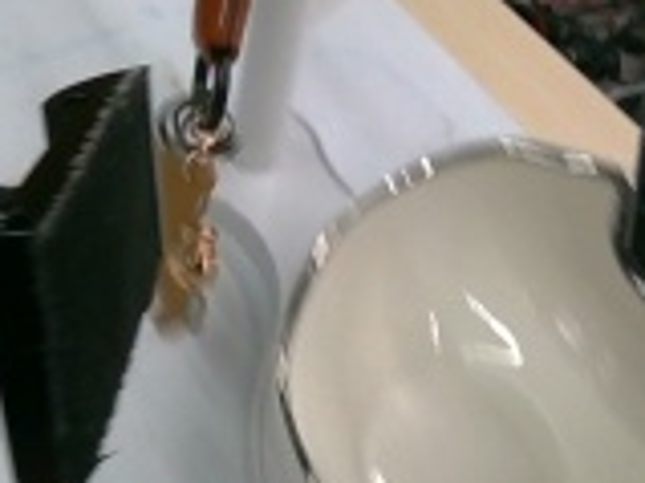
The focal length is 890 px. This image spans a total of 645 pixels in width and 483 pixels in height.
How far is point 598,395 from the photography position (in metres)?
0.272

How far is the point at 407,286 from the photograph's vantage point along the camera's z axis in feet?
0.912

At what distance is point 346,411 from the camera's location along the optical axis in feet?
0.919

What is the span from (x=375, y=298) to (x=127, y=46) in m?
0.190

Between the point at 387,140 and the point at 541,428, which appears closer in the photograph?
the point at 541,428

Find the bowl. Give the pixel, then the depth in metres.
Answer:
(505, 383), 0.298 metres

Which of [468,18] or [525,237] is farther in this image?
[468,18]

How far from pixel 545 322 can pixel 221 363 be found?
0.364 ft

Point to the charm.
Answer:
(184, 229)

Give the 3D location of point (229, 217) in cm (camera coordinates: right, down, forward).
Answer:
(-3.6, -1.0, 33.8)

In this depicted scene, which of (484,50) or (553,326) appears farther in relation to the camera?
(484,50)

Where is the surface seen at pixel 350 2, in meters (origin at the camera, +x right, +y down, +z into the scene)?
(0.014, -0.121, 0.438)

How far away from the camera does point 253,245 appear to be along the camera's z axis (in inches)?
13.13

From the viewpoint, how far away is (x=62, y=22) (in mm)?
394

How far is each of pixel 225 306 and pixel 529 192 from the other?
0.121 meters

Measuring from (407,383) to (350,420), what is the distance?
1.07 inches

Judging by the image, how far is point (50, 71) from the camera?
0.375m

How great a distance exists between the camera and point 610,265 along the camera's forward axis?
26.0 cm

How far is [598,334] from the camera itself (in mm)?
270
